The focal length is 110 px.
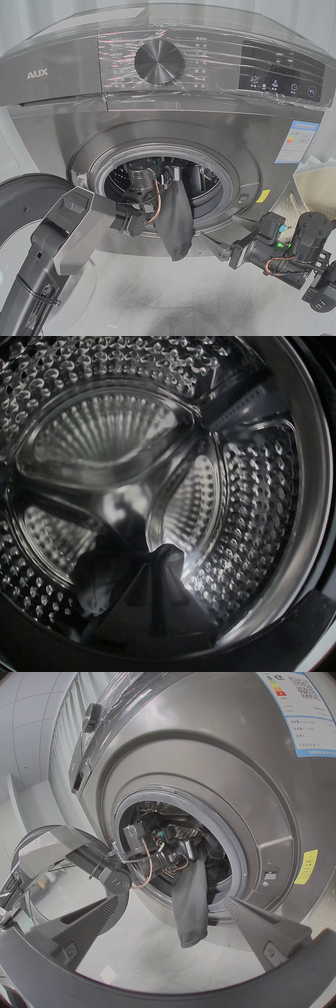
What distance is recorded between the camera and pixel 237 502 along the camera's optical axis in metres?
0.251

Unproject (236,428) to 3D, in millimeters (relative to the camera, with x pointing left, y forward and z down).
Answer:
(-139, 182, -147)

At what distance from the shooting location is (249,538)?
0.214 metres

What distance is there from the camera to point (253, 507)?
0.214m

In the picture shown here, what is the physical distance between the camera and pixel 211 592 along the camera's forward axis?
0.701 feet

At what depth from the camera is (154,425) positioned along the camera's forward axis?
0.628 ft

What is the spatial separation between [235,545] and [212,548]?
6.3 cm

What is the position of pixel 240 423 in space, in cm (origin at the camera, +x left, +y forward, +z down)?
(-13.6, 16.4, -14.5)

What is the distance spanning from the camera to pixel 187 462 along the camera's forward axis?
0.223 metres

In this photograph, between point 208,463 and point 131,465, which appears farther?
point 208,463

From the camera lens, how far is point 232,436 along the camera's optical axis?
0.209m

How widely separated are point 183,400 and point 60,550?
1.279ft

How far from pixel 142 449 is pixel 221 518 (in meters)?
0.251

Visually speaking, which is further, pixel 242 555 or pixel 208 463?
pixel 208 463

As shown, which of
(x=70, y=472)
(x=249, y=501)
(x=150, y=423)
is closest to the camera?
(x=70, y=472)

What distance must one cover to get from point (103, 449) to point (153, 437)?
0.091 meters

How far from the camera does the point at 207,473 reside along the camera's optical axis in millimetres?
284

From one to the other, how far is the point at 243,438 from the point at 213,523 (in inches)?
8.35

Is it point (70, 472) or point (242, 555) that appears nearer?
point (70, 472)

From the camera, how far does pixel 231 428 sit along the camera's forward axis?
0.188 metres

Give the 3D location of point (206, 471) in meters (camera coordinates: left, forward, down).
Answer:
(-0.099, 0.280, -0.083)

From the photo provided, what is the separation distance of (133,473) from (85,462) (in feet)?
0.266

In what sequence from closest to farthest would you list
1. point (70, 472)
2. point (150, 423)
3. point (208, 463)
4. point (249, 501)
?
1. point (70, 472)
2. point (150, 423)
3. point (249, 501)
4. point (208, 463)
